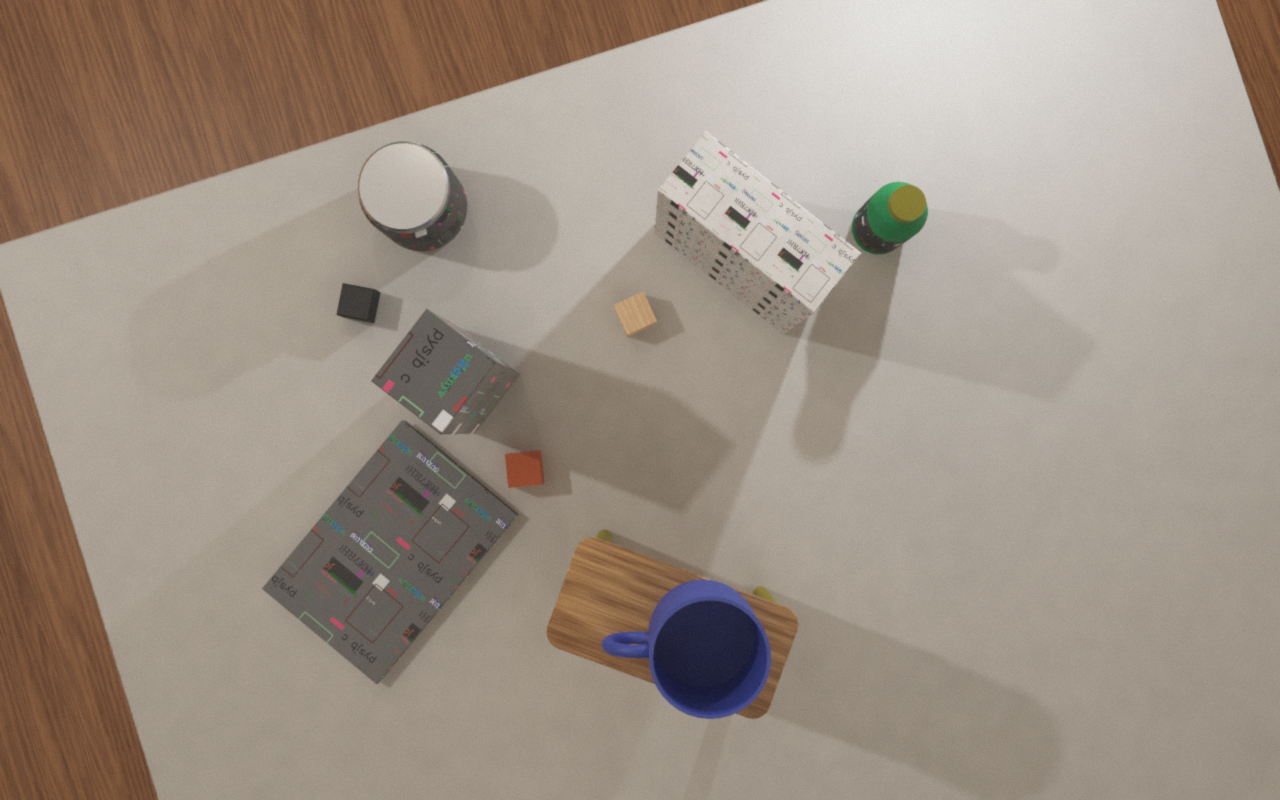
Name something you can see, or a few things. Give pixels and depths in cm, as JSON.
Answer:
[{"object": "bottle", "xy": [890, 218], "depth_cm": 114.3}, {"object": "cube", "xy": [358, 303], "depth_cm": 123.1}]

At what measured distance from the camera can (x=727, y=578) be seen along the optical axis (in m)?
1.25

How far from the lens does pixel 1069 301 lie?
1261 millimetres

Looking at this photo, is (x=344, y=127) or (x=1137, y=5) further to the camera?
(x=344, y=127)

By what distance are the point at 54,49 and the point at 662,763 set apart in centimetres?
144.9

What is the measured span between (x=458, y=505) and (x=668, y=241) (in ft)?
1.03

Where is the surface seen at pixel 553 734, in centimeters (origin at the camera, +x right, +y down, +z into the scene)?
(-8.1, 31.3, 125.2)

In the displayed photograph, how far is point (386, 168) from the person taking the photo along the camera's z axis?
1.15 meters

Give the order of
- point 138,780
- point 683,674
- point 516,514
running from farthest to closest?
point 138,780, point 516,514, point 683,674

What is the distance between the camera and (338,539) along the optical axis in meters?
1.24

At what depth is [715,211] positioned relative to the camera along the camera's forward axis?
1033mm

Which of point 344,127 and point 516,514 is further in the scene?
point 344,127

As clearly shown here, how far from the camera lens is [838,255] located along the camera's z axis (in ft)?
3.39

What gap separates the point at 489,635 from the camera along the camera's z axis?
49.37 inches

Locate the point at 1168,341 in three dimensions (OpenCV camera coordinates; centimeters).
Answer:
(49.7, -5.5, 126.0)

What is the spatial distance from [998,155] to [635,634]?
0.57 metres

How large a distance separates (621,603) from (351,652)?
29.5 cm

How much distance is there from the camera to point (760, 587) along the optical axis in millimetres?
1246
